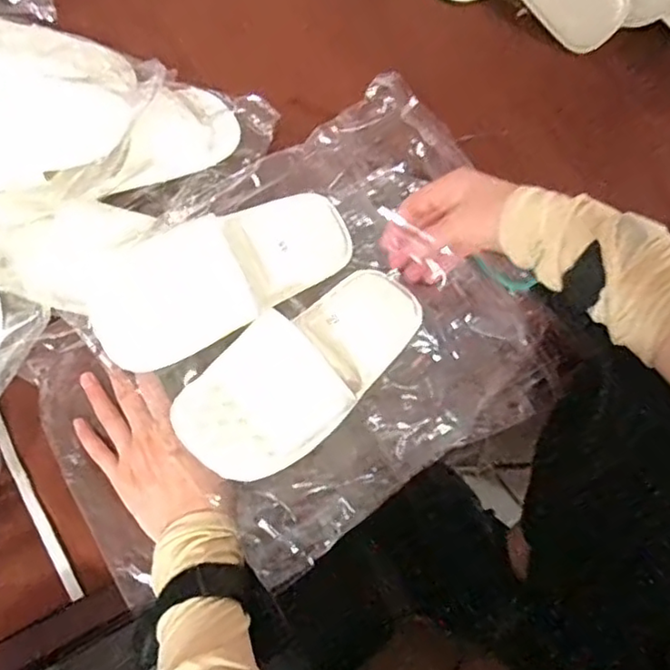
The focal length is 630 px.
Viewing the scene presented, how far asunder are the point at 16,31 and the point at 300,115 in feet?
0.891

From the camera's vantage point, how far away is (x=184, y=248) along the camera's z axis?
487 mm

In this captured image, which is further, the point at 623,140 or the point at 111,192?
the point at 623,140

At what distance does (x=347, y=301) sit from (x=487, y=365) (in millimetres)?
124

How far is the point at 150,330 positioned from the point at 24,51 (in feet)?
0.937

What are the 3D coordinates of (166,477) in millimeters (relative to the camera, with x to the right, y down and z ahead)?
(-123, 104, 441)

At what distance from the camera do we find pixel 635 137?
643 mm

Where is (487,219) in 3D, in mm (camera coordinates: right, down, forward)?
(108, -83, 480)

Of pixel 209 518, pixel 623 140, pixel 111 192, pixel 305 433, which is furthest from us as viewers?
pixel 623 140

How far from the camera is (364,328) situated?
0.535 meters

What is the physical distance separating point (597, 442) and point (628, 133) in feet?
0.970

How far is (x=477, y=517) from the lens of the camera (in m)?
0.802

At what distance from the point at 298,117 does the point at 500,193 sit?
9.07 inches

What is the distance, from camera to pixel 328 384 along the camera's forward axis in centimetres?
47.5

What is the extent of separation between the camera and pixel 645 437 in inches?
21.04

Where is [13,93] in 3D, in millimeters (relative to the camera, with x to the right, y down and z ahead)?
(-276, -207, 520)

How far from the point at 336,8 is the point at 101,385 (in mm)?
475

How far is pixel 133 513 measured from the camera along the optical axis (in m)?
0.447

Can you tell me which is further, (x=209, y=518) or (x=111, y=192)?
(x=111, y=192)

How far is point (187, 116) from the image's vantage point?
569 millimetres

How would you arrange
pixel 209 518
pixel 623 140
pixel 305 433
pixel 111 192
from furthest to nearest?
pixel 623 140
pixel 111 192
pixel 305 433
pixel 209 518

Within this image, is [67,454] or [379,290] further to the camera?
[379,290]

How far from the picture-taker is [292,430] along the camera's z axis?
1.531ft
